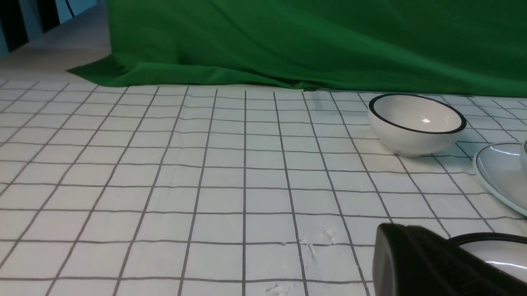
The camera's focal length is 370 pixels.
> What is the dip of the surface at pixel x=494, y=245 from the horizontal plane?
~58°
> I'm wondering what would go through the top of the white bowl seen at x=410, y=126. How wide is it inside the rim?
~10.3 cm
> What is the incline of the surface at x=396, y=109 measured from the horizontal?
~51°
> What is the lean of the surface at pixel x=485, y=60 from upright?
~0°
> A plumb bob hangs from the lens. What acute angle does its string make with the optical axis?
~59°
